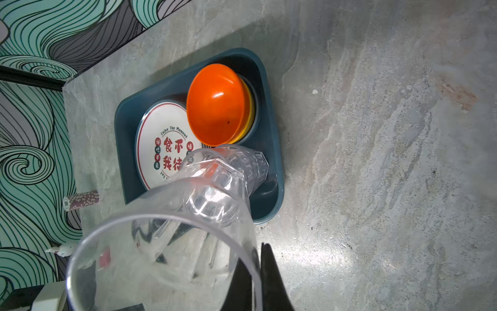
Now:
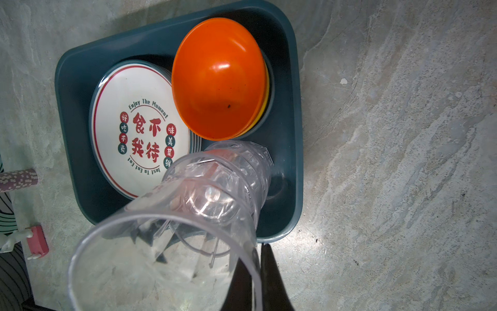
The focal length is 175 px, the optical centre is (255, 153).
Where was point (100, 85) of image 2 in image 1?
[142, 120]
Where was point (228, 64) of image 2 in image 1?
[222, 93]
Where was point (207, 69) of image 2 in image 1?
[209, 99]
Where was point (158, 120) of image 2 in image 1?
[181, 140]
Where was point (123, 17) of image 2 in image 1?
[156, 72]
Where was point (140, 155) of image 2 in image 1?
[169, 168]
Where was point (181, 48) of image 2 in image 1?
[191, 87]
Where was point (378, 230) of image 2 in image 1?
[363, 213]
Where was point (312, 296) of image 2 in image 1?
[315, 283]
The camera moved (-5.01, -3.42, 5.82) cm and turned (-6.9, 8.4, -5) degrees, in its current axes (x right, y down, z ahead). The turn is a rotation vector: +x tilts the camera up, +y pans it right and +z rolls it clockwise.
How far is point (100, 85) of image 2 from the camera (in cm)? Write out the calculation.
In image 1: (142, 120)
Lens distortion: small
Corrected for the turn = (142, 120) rotated by (6.9, -8.4, 5) degrees = (101, 79)
Shift in y = 79 - 85 = -6 px, too small to triangulate
Depth by eye ~ 27.3 cm
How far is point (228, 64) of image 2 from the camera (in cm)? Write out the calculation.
In image 1: (222, 93)
Lens distortion: small, but non-square pixels can throw off triangulation
Depth by eye ~ 19.4 cm
